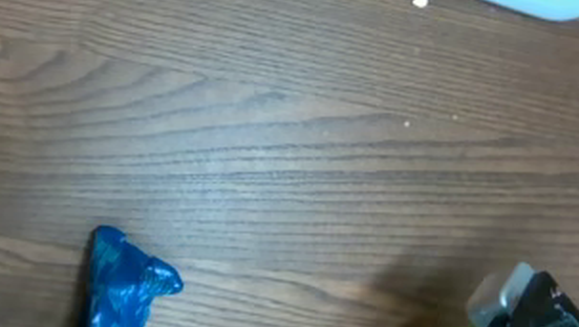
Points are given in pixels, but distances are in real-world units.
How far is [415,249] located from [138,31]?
240 millimetres

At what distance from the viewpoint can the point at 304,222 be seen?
0.422 m

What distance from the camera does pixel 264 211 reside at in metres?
0.414

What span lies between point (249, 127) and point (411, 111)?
11.8 centimetres

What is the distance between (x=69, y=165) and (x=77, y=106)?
0.038m

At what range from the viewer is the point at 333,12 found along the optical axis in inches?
17.23

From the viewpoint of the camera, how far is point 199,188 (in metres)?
0.401

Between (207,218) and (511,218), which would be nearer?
(207,218)

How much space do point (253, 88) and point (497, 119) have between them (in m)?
0.183

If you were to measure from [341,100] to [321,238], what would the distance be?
9.5 centimetres

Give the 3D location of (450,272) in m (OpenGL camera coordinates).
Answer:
(0.111, -0.077, -0.454)

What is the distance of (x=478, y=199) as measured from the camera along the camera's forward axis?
46.5 cm

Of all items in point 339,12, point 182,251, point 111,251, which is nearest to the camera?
point 111,251

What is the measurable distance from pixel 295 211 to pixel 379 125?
0.279ft

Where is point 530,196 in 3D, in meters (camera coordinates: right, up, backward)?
(0.172, -0.024, -0.478)

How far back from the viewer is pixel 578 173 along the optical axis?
1.615ft

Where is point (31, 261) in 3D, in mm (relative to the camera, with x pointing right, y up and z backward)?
(-160, -60, -364)

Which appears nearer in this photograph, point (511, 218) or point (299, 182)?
point (299, 182)

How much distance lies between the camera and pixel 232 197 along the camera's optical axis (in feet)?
1.336

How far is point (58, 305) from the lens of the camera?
368mm

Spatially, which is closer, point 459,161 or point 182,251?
point 182,251

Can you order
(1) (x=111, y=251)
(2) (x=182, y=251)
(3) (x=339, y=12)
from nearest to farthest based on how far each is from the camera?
(1) (x=111, y=251), (2) (x=182, y=251), (3) (x=339, y=12)

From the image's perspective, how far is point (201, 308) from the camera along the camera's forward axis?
1.301 feet
